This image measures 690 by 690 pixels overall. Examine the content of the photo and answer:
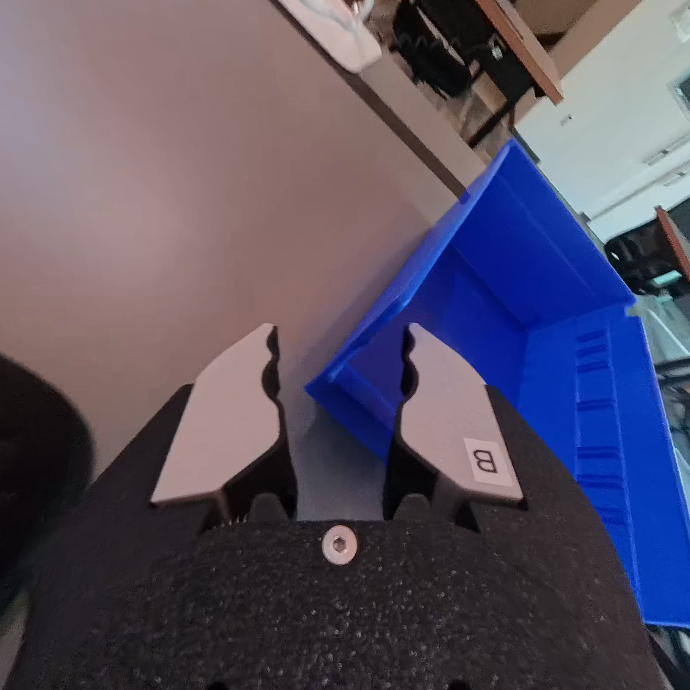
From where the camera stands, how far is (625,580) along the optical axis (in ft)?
0.16

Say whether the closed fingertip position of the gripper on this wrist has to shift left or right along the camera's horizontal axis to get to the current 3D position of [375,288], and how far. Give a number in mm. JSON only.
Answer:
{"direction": "right", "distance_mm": 28}

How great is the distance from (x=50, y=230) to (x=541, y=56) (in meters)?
2.04

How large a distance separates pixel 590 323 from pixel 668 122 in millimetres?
4841

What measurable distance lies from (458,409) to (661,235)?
2645mm

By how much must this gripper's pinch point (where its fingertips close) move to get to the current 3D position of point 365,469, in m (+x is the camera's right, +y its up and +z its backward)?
(0.015, -0.088, -0.039)

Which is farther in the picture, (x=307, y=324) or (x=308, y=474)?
(x=307, y=324)

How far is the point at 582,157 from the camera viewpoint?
3.53 meters

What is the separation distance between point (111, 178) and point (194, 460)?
18.4 centimetres

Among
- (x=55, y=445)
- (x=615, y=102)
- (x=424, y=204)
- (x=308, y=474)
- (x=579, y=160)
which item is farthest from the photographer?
(x=579, y=160)

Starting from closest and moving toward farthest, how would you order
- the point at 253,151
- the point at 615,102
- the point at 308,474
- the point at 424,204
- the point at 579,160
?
the point at 308,474 → the point at 253,151 → the point at 424,204 → the point at 615,102 → the point at 579,160

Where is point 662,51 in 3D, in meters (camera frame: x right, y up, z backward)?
(3.046, 2.819, -2.777)

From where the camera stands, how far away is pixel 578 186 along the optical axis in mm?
3751

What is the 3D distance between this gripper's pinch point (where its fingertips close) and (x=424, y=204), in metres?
0.28

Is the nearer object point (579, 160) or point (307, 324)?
point (307, 324)

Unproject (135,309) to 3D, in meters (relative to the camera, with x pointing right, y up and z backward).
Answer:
(-0.108, 0.018, -0.149)

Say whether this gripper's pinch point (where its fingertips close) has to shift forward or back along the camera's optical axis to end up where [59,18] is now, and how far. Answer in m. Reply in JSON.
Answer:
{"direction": "forward", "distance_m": 0.038}

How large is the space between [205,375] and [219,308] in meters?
0.09

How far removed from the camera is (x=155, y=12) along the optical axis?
0.752 feet

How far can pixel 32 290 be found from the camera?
13.0 cm

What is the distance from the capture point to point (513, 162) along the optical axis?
0.893 feet

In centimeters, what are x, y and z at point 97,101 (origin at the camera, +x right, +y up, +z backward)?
(-15.1, 14.9, -17.7)

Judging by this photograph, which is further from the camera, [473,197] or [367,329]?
[473,197]

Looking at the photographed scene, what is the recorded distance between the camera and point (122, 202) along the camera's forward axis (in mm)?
164

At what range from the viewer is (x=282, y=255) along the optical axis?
0.21m

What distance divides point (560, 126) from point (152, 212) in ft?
15.98

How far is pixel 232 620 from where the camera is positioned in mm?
42
